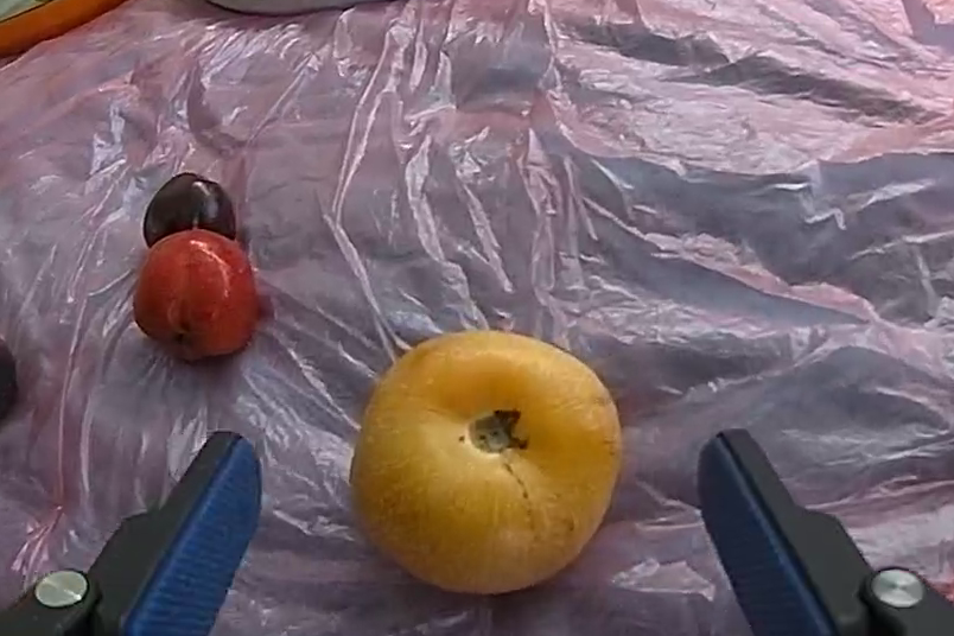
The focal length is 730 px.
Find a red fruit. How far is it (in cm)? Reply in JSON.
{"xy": [196, 297], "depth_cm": 16.9}
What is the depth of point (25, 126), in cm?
26.1
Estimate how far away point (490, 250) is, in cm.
18.7
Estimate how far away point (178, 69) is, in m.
0.277
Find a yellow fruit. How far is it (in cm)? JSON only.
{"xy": [487, 463], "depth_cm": 12.4}
